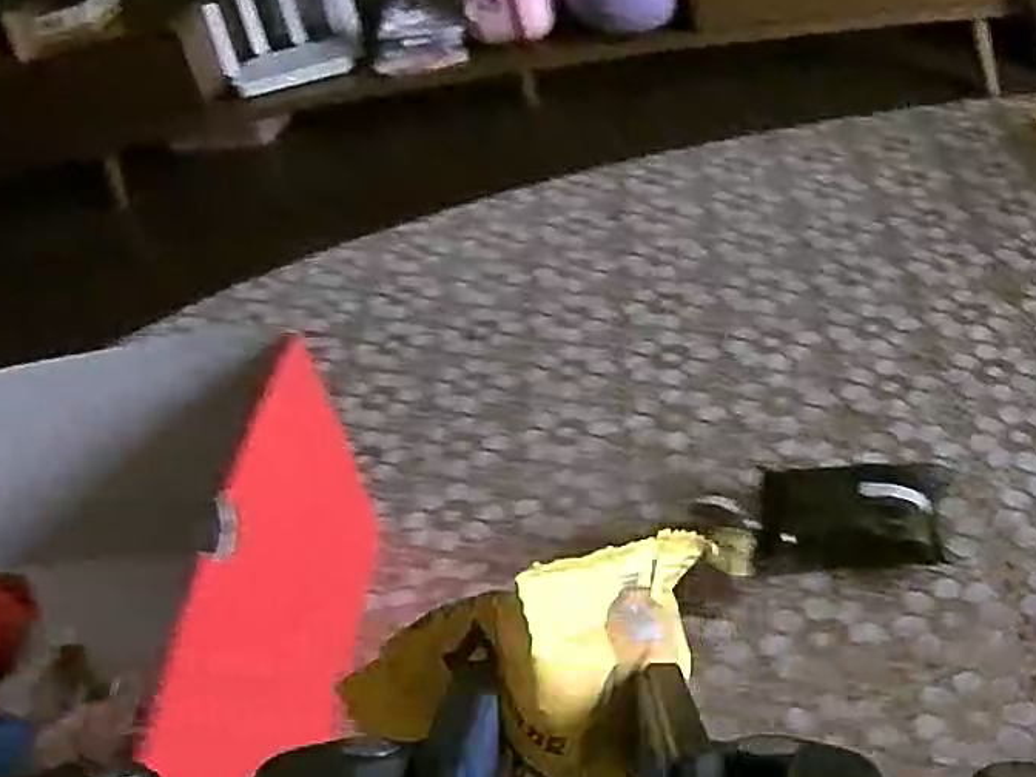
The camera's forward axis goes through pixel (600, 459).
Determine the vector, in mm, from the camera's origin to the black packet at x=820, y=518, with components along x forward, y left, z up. (419, -95, -37)
